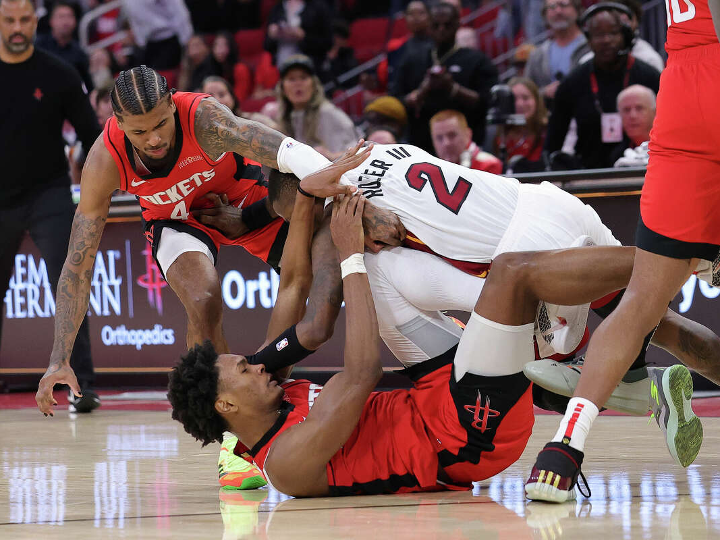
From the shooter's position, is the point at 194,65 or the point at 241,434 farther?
the point at 194,65

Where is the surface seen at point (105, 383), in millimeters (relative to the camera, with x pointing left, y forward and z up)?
(1912, 16006, -854)

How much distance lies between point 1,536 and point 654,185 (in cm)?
208

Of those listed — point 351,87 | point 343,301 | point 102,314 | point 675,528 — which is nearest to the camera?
point 675,528

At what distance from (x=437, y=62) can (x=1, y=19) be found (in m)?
4.52

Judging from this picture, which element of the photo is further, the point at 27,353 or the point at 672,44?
the point at 27,353

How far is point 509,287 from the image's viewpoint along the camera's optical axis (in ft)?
20.5

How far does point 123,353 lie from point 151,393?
1.28ft

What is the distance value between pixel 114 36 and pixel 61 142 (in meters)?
13.0

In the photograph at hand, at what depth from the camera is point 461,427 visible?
6374mm

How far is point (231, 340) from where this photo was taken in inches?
566

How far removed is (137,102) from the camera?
783 centimetres

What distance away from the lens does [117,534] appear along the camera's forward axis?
5385 millimetres

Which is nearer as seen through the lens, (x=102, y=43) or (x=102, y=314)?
(x=102, y=314)

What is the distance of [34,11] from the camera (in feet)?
45.2

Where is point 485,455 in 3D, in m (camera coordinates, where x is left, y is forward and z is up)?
(-0.38, 6.48, -0.57)

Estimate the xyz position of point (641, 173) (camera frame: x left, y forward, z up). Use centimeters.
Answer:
(-160, 1207, 55)

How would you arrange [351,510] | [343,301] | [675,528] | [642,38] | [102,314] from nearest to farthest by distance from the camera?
[675,528]
[351,510]
[343,301]
[102,314]
[642,38]

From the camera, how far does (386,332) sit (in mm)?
6883

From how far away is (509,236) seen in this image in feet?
23.3

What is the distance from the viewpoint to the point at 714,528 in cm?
504

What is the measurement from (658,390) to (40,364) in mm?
9729

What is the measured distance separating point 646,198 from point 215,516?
1.52 m
